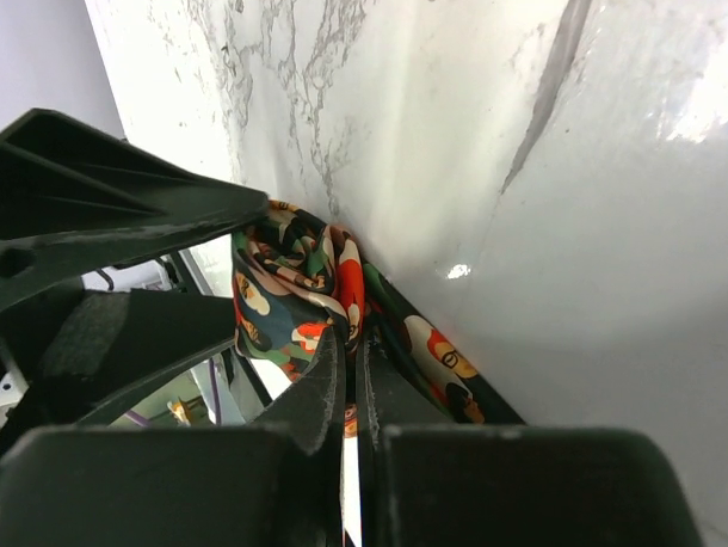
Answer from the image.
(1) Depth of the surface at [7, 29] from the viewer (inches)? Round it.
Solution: 20 in
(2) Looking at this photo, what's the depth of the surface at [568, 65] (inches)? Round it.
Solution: 3 in
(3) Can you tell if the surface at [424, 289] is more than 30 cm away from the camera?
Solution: no
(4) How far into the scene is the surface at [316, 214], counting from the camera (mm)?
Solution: 169 mm
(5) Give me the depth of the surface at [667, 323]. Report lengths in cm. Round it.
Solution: 7 cm
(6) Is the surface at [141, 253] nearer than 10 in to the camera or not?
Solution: yes
